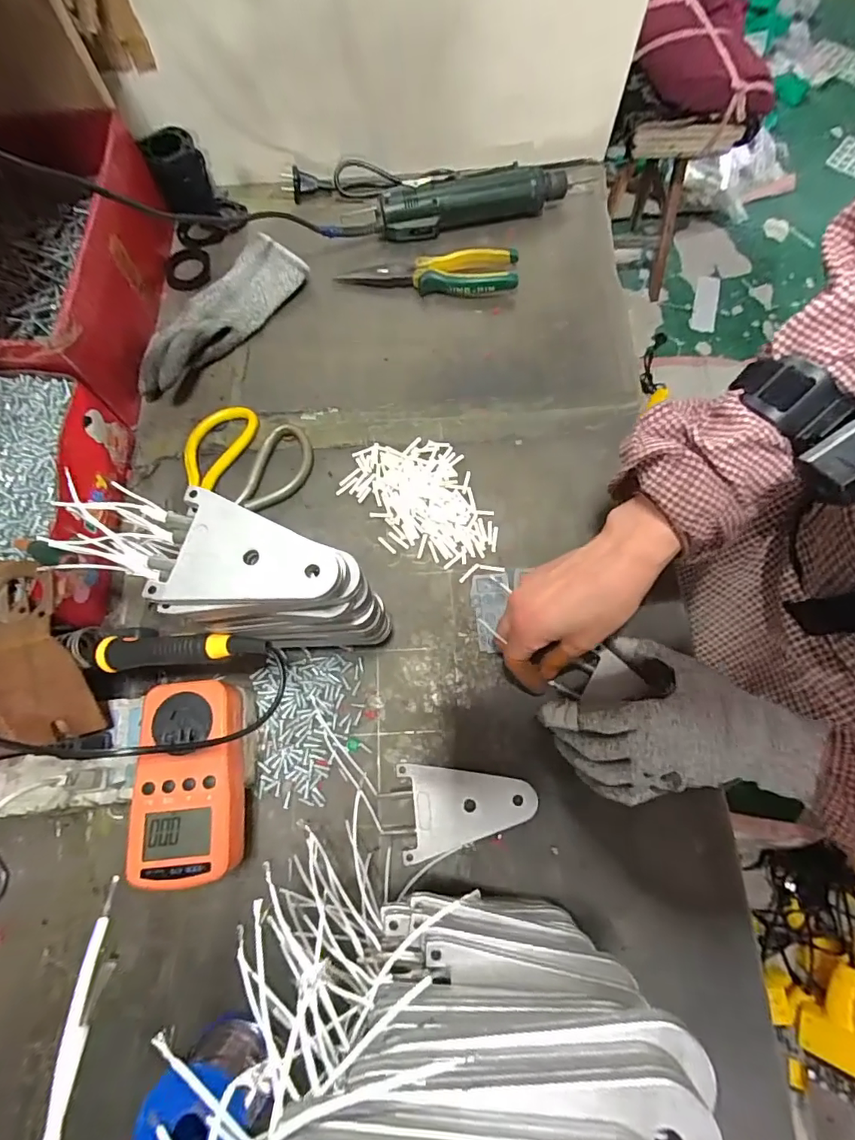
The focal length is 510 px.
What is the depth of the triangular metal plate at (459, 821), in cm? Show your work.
Edge pixels: (413, 809), (537, 809)
True size parallel to the image plane ≈ 9.5 cm
Apparent size = 537 - 413 = 124 px
Distance from the camera = focal length × true size / apparent size = 510 × 9.5 / 124 = 39.1 cm
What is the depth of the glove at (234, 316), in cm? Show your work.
Edge pixels: (141, 396), (290, 250)
True size parallel to the image plane ≈ 21.8 cm
Apparent size = √((290 - 141)² + (396 - 250)²) = 209 px
Distance from the camera = focal length × true size / apparent size = 510 × 21.8 / 209 = 53.2 cm
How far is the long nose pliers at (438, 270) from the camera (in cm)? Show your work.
Edge pixels: (335, 277), (519, 276)
True size parallel to the image plane ≈ 20.1 cm
Apparent size = √((519 - 335)² + (277 - 276)²) = 184 px
Distance from the camera = focal length × true size / apparent size = 510 × 20.1 / 184 = 55.7 cm
